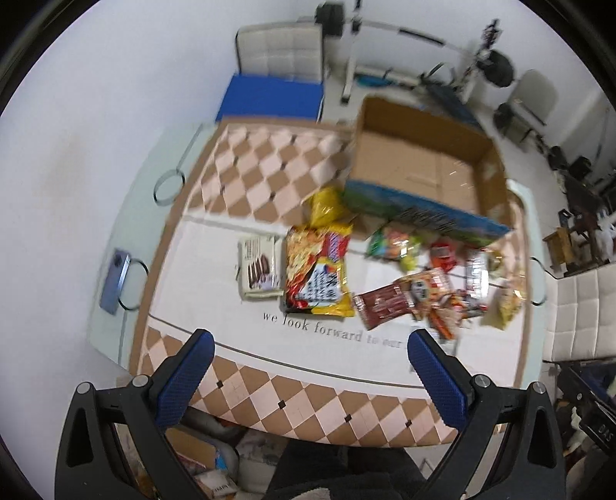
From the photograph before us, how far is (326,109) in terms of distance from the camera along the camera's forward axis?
4.927ft

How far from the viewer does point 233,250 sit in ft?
1.427

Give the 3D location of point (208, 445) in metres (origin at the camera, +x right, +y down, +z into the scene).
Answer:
(-0.311, 0.561, 0.503)

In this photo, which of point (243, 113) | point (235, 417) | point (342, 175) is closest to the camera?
point (235, 417)

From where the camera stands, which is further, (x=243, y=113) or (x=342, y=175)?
(x=243, y=113)

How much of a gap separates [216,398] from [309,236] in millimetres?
343

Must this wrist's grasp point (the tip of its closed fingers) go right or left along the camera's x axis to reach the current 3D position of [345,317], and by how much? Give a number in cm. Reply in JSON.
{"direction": "right", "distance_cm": 6.0}

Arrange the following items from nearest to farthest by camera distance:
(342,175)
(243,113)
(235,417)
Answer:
(235,417)
(342,175)
(243,113)

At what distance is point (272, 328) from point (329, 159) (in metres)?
0.372

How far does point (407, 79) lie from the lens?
4.762 feet

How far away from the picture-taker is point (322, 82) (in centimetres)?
87.4

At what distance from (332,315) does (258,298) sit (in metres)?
0.134

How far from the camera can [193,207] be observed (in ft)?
1.532

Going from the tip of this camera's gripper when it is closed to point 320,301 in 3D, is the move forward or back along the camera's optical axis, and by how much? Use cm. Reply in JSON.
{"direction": "forward", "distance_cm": 24.5}

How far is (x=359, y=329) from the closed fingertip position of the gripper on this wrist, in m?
0.280

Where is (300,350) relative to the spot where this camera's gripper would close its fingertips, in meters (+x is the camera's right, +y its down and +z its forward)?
(-0.017, 0.115, 0.249)

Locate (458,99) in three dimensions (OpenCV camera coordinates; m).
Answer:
(1.192, -1.309, 1.280)

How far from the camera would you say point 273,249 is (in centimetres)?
40.2

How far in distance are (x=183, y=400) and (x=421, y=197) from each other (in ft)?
1.233

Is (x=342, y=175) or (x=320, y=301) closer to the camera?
(x=320, y=301)

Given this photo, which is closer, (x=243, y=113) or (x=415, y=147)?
(x=415, y=147)

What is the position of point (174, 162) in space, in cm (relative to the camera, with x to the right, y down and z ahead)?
(-36.5, -26.8, 52.0)

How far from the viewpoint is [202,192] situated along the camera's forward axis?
0.477m

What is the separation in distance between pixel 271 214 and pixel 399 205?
0.241 meters

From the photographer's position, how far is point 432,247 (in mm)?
414

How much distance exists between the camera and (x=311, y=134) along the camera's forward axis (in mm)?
514

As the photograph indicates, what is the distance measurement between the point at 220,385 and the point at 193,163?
514 millimetres
